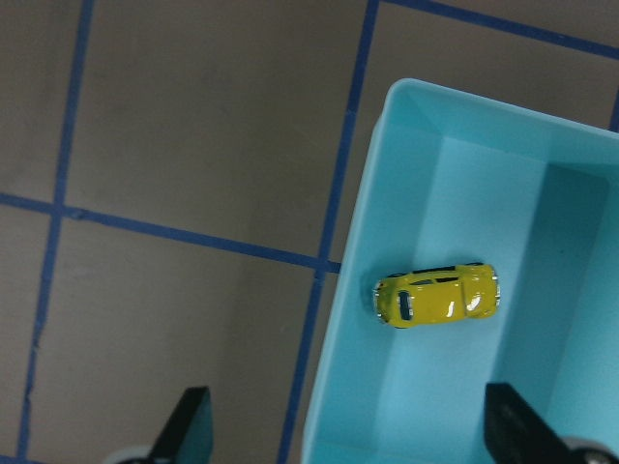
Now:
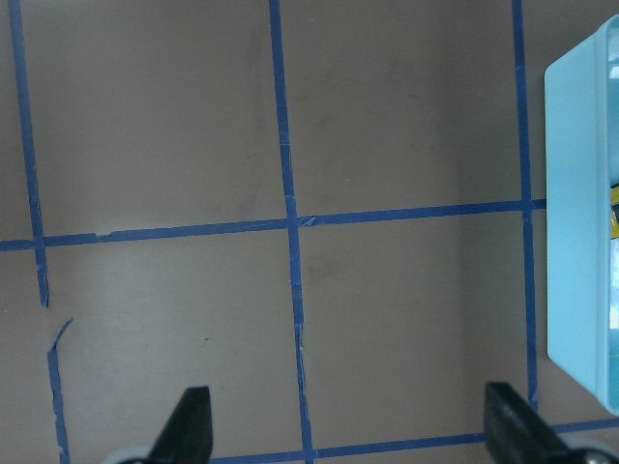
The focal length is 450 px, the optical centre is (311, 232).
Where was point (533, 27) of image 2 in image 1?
[377, 73]
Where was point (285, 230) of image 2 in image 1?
[48, 216]
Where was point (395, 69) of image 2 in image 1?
[211, 75]
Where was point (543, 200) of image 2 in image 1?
[338, 264]
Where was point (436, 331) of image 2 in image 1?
[188, 371]
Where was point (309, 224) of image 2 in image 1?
[76, 217]
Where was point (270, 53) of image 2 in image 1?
[77, 19]
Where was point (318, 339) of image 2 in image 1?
[57, 344]
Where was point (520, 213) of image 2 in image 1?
[312, 271]
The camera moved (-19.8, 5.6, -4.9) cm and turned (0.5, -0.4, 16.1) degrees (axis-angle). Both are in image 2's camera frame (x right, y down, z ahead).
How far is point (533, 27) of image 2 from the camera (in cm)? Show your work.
In image 1: (377, 73)
Lens distortion: small
Without the rotation = (377, 73) rotated by (-0.5, 0.4, -16.1) degrees = (334, 65)
Disparity in x = 334 - 533 = -199 px
Pixels from centre = 334 - 311 = 23 px
Depth = (focal length * move right - pixels from centre * move ahead) / disparity = (450 * (-19.8) - 23 * (-4.9)) / (-199) = (-8910 - (-112.7)) / (-199) = -8797.3 / (-199) = 44.2 cm
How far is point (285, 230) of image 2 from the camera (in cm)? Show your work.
In image 1: (48, 216)
Lens distortion: small
Without the rotation = (48, 216) rotated by (-0.5, 0.4, -16.1) degrees = (58, 293)
Disparity in x = 58 - 285 = -227 px
Pixels from centre = 58 - 311 = -253 px
Depth = (focal length * move right - pixels from centre * move ahead) / disparity = (450 * (-19.8) - (-253) * (-4.9)) / (-227) = (-8910 - 1239.7) / (-227) = -10149.7 / (-227) = 44.7 cm
